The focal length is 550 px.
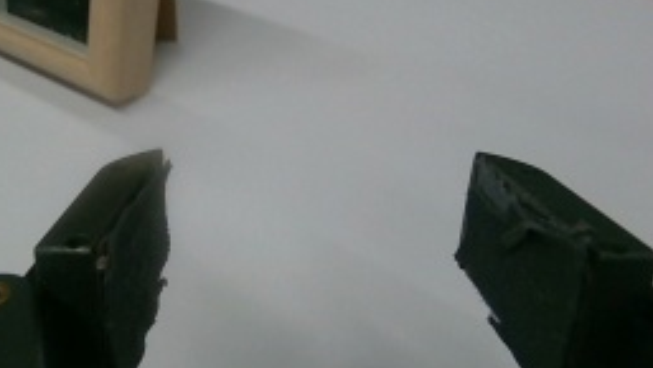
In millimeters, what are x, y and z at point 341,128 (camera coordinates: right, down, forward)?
(6, -26, 260)

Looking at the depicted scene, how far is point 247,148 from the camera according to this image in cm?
24.7

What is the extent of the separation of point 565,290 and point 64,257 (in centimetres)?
6.4

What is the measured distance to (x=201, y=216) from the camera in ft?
0.72

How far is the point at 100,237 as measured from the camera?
0.07m

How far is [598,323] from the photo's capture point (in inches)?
2.93

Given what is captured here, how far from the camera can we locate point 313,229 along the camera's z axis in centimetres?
21.7

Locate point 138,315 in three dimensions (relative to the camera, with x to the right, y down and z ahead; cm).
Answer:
(-2.7, 1.9, 7.7)

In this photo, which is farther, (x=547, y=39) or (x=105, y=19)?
(x=547, y=39)

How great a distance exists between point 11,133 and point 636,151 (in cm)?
28.5

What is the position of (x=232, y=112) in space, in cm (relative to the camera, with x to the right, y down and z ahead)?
(-4.6, -3.4, 26.3)

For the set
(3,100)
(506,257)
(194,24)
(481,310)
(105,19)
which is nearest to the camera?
(506,257)

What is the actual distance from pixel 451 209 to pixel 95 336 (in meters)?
0.18

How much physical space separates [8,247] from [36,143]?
6.1cm

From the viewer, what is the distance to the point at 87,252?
64 millimetres

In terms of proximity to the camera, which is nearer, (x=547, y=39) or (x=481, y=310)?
(x=481, y=310)

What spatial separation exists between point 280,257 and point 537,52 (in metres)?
0.20

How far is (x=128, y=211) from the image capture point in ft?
0.24

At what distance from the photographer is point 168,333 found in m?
0.18

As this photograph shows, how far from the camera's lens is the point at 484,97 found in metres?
0.28

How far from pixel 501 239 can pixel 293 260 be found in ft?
0.41

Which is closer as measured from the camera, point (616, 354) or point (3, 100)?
point (616, 354)

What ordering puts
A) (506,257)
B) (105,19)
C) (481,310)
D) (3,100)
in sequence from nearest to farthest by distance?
(506,257)
(481,310)
(105,19)
(3,100)
